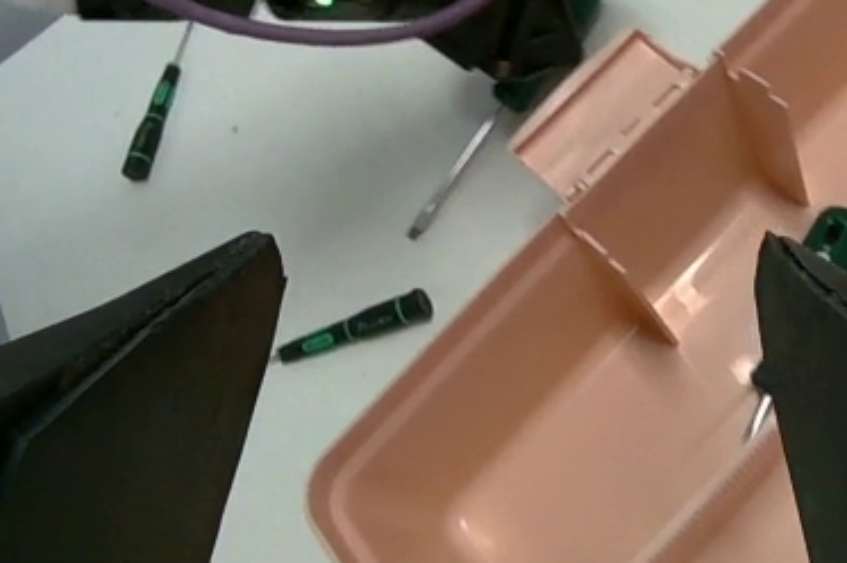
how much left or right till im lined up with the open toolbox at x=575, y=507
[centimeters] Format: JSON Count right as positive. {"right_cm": 1.6}
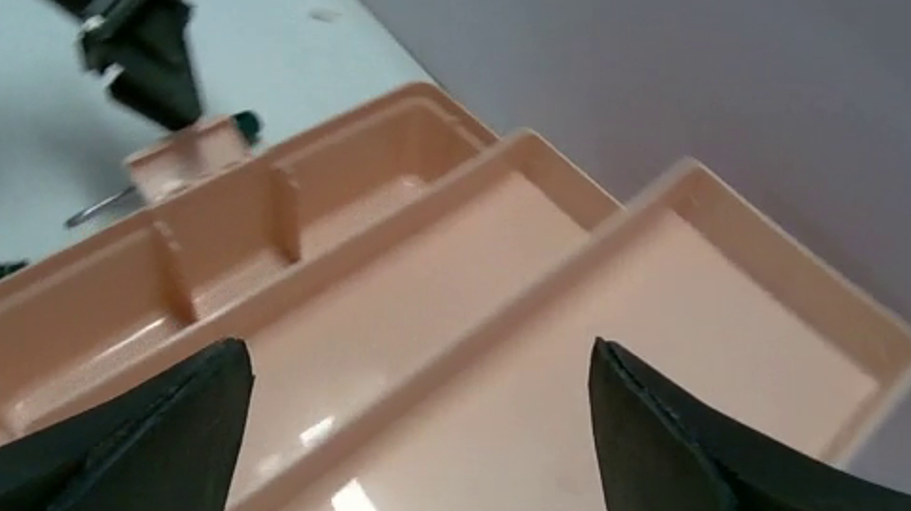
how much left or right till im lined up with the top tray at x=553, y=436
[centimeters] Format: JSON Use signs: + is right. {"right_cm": 5.8}
